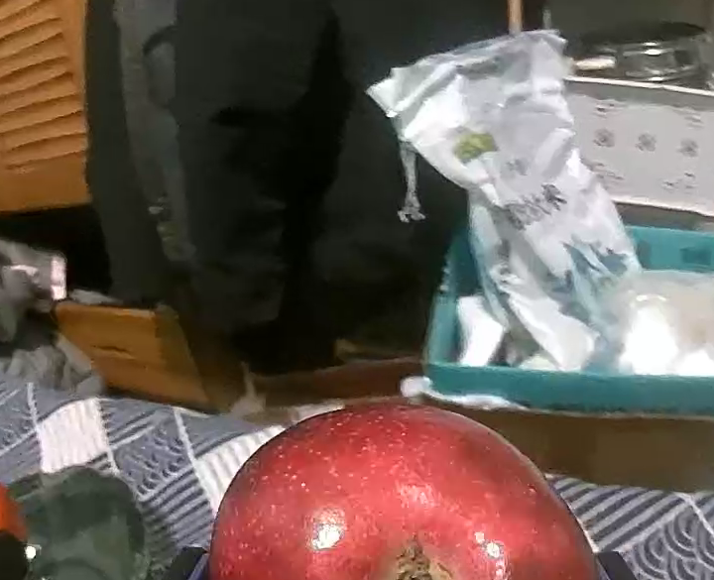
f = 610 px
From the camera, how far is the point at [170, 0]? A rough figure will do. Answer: Approximately 59 cm.
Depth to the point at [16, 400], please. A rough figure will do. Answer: Approximately 56 cm.
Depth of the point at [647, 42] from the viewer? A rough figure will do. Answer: Approximately 73 cm.
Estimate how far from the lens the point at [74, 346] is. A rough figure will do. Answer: Approximately 109 cm.
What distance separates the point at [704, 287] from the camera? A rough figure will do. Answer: Approximately 50 cm.
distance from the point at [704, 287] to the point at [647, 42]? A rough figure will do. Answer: Approximately 42 cm.
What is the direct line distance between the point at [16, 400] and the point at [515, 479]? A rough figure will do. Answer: Approximately 61 cm.
